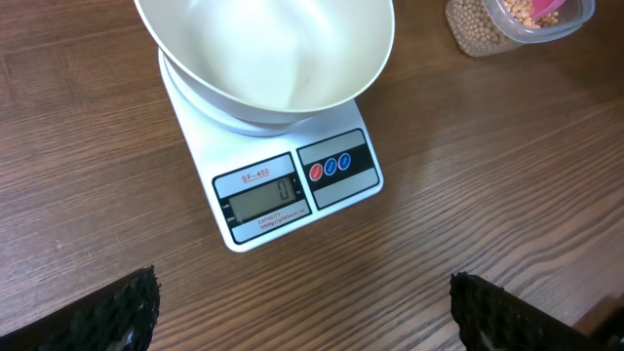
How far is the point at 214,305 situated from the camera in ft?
0.800

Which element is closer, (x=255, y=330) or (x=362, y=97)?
(x=255, y=330)

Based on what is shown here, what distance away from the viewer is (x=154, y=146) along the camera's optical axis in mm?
253

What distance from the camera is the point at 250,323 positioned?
0.249 m

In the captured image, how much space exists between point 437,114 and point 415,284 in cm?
18.4

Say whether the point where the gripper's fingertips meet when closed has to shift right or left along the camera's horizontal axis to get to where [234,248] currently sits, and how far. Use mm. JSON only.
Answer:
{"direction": "left", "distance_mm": 59}

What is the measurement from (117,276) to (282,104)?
0.177 m

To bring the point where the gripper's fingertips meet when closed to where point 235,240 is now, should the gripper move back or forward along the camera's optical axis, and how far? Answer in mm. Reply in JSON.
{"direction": "forward", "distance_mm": 147}

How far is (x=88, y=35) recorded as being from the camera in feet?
0.831

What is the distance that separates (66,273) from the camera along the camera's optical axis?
21.8 cm

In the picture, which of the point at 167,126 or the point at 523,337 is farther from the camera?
the point at 167,126

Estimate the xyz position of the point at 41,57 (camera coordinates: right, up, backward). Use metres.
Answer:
(-0.208, 0.092, -0.240)

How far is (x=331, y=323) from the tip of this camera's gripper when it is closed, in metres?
0.198

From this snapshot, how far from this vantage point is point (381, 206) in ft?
1.006

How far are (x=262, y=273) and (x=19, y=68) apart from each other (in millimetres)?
241

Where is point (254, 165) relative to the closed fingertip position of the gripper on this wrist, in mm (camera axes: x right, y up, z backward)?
(-45, 43, -157)

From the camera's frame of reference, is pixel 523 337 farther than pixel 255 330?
No

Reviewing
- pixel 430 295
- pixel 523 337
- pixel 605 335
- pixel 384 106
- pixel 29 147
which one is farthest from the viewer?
pixel 605 335

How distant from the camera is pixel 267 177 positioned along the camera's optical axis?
0.256 m

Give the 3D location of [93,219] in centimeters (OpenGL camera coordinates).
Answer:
(-16.1, -3.2, -22.9)

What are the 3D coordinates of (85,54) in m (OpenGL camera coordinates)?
(-0.182, 0.098, -0.250)

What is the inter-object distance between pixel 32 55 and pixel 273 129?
191mm

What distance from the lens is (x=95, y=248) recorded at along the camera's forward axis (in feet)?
0.743

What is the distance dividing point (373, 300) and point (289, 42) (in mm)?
238

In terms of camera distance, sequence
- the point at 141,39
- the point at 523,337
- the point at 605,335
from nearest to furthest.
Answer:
1. the point at 523,337
2. the point at 141,39
3. the point at 605,335

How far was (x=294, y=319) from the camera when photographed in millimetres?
261

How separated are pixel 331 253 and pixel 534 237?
0.254 metres
